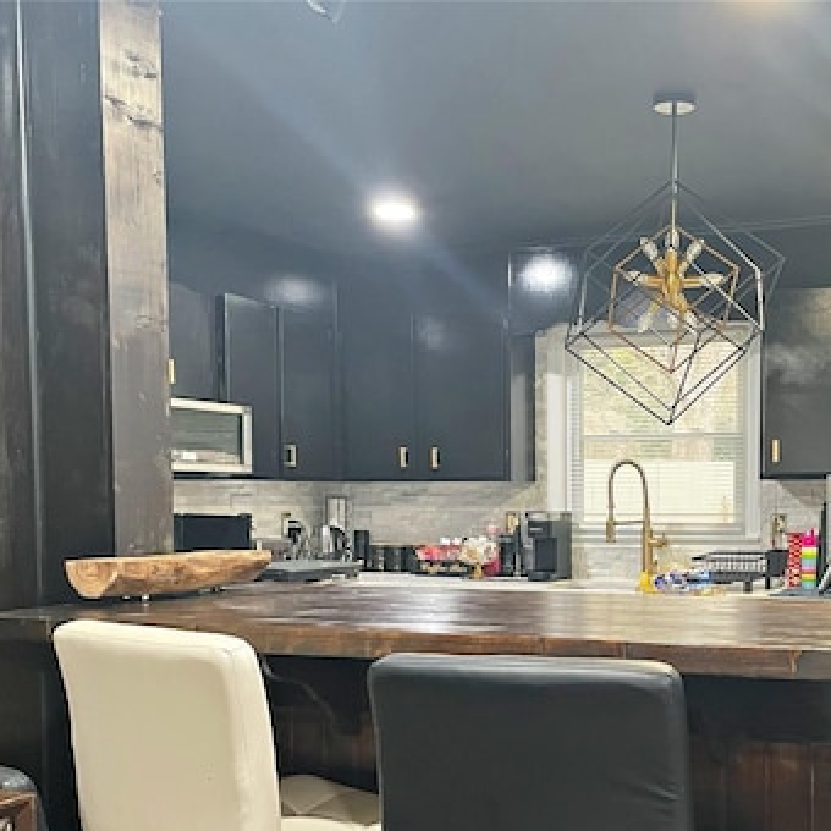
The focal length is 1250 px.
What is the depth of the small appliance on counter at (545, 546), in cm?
585.9
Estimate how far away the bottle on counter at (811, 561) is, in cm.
538.3
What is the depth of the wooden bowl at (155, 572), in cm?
226.0
